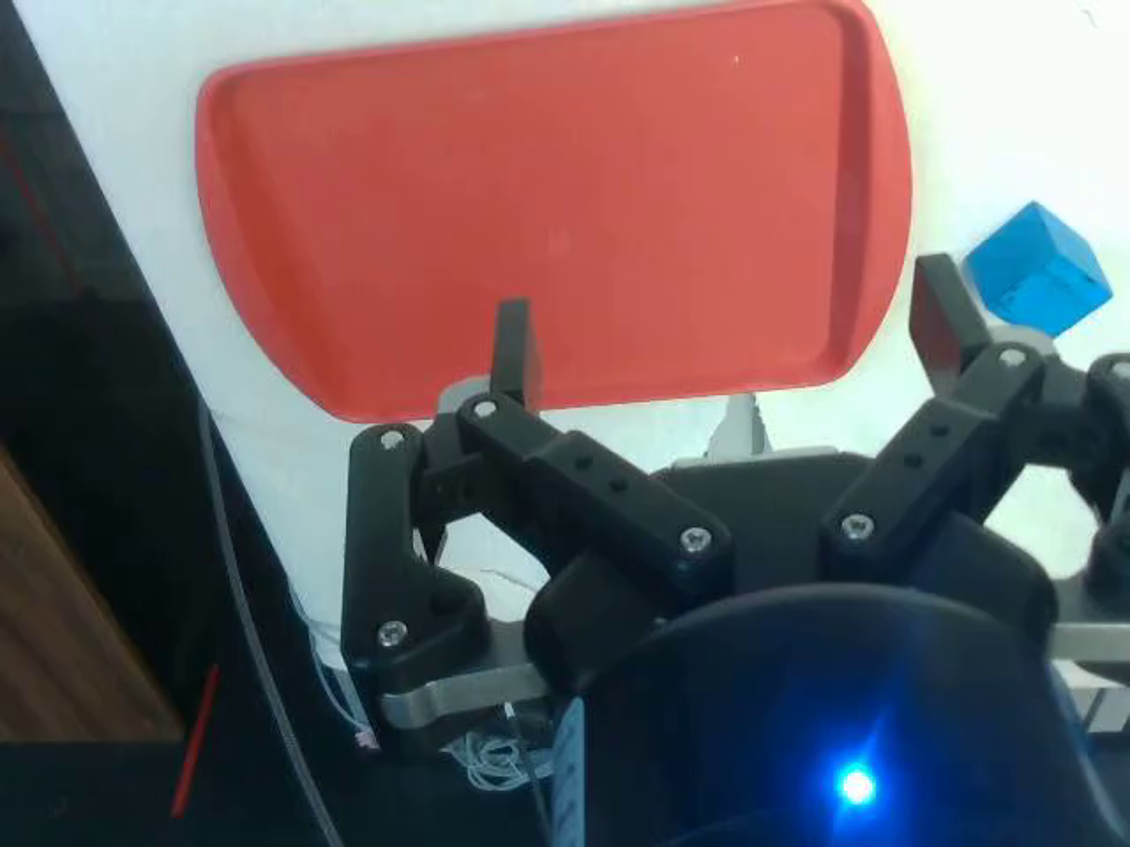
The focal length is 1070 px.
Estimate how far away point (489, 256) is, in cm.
64.9
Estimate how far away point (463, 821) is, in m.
1.081
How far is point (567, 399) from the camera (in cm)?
72.0
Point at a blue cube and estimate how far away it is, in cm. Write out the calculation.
Pixel: (1044, 269)
Edges: (998, 229), (1075, 323)
Span in pixels = √((1075 - 998)² + (323 - 229)²) = 122 px
Physical span ≈ 6.9 cm
Distance = focal length × physical span / span in pixels = 1070 × 6.9 / 122 = 60.5 cm
